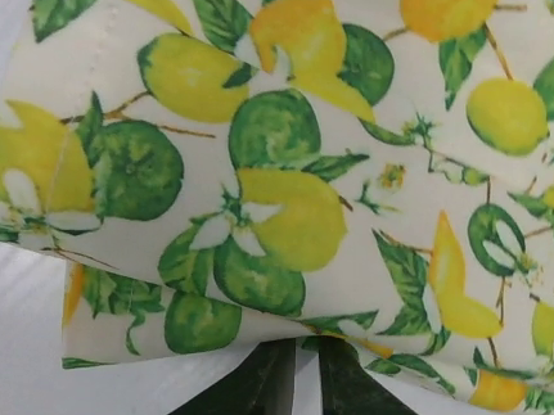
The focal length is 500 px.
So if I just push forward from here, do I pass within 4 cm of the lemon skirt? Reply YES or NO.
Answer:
NO
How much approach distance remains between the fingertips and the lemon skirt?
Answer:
4 cm
